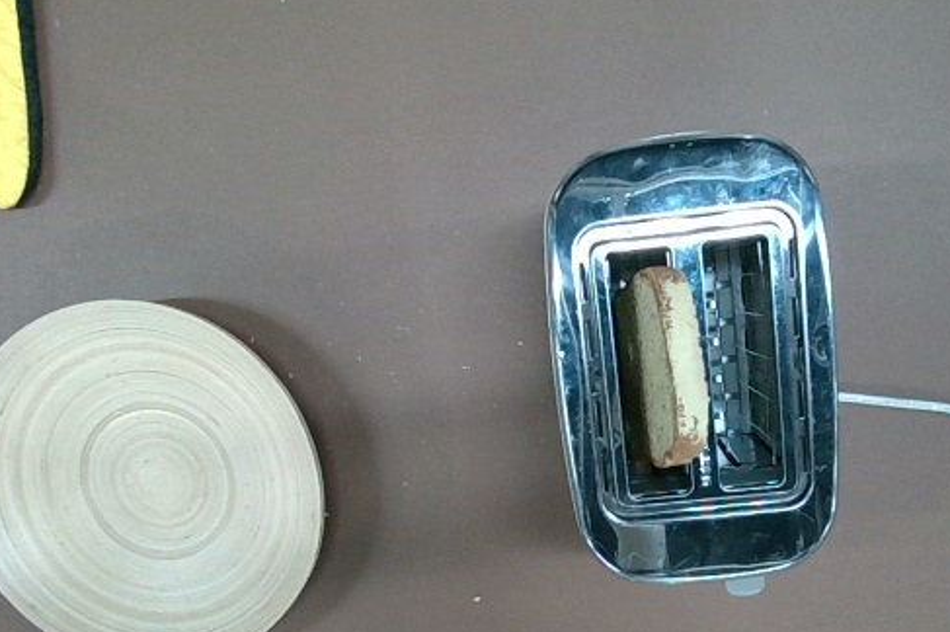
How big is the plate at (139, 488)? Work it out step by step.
Real size ≈ 30.7 cm
Edge pixels: (3, 348), (276, 621)
Size in pixels = sqrt((276 - 3)^2 + (621 - 348)^2) = 386 px
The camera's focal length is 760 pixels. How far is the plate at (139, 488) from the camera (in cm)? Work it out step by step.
Depth = focal length * real size / size in pixels = 760 * 30.7 / 386 = 60.4 cm
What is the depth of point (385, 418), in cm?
61.2
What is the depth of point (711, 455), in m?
0.429
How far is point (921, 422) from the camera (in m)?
0.588
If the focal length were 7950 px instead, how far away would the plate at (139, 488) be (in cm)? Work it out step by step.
Depth = focal length * real size / size in pixels = 7950 * 30.7 / 386 = 632.3 cm
